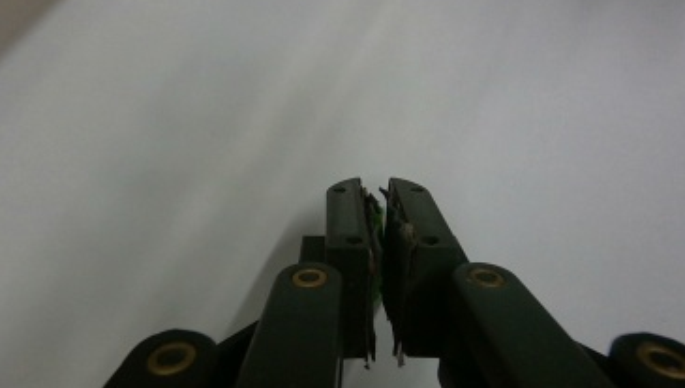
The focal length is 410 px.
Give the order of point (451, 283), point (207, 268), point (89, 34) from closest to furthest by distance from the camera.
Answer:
point (451, 283)
point (207, 268)
point (89, 34)

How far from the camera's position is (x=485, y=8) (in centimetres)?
15.2

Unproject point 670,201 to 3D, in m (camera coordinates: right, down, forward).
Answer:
(0.104, 0.002, 0.130)

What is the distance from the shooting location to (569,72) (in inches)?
5.71

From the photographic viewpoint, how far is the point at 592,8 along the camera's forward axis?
15.6 centimetres

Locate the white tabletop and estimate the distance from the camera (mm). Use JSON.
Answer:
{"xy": [171, 117], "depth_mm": 128}

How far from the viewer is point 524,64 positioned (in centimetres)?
14.5

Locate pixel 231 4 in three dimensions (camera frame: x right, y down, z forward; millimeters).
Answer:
(-40, -68, 145)

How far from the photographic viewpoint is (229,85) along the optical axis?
5.26 inches

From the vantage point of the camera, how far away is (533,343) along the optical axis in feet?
0.188

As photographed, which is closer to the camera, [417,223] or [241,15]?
[417,223]

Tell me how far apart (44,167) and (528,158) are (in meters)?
0.149

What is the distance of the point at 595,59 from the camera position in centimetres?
14.8

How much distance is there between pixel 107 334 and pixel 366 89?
10.5cm

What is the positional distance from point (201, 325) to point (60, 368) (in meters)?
0.036

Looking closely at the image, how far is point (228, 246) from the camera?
11.5 cm

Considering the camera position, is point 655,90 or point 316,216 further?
point 655,90

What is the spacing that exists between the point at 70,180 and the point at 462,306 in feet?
0.377
